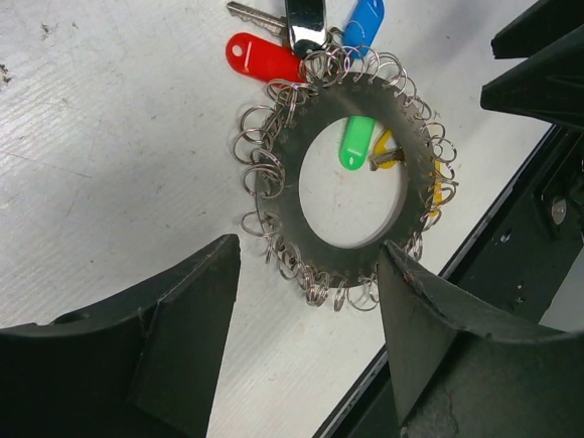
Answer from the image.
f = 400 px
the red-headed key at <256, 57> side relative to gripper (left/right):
Left.
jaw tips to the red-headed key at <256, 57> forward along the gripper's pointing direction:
11 centimeters.
